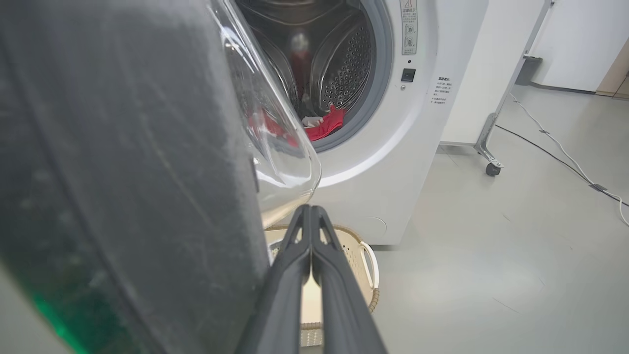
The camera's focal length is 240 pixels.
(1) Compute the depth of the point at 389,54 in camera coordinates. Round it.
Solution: 38 cm.
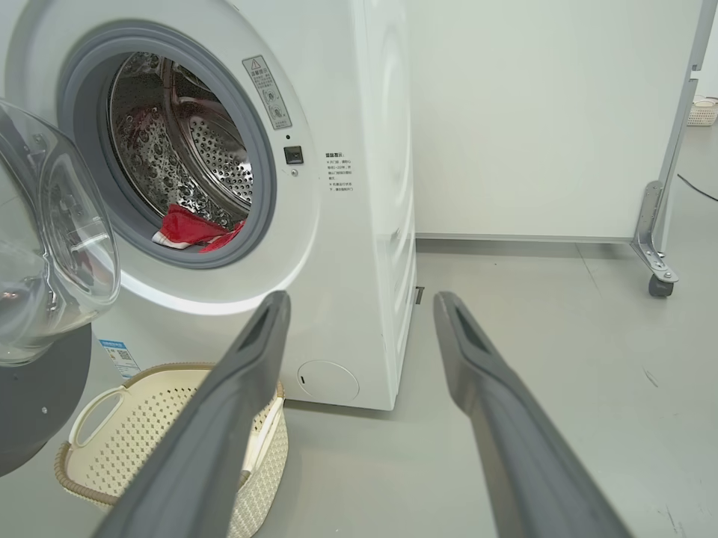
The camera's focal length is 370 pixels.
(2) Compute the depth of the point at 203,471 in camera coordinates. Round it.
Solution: 6 cm.
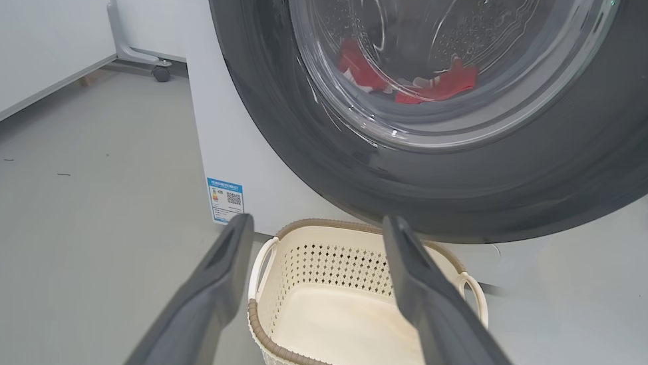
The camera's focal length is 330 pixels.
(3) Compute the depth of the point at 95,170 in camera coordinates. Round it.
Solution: 71 cm.
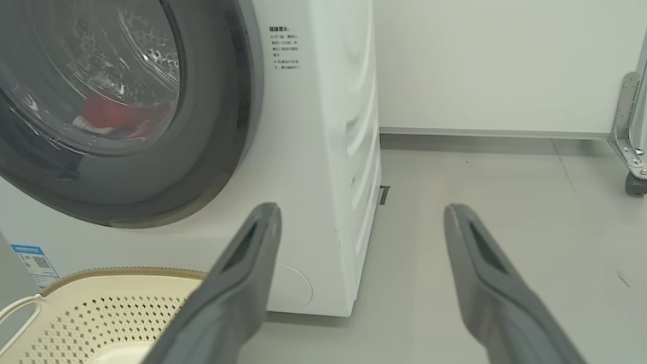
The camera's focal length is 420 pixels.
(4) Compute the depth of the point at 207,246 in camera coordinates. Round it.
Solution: 60 cm.
